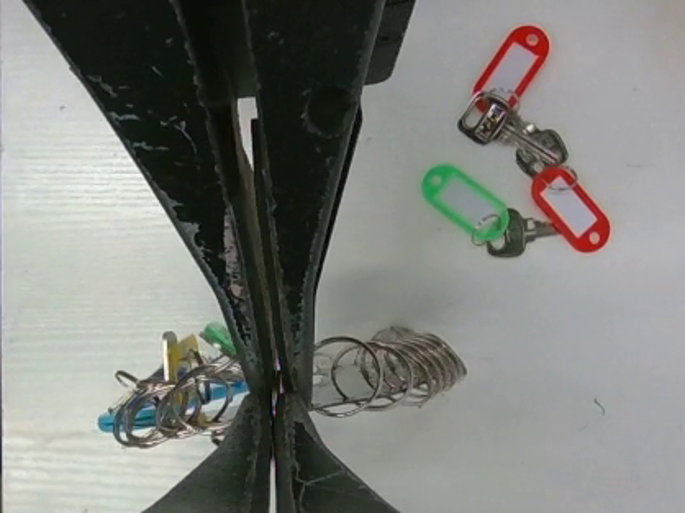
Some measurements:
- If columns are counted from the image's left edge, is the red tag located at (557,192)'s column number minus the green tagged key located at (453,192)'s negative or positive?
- positive
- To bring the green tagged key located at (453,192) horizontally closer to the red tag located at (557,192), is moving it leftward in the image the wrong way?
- yes
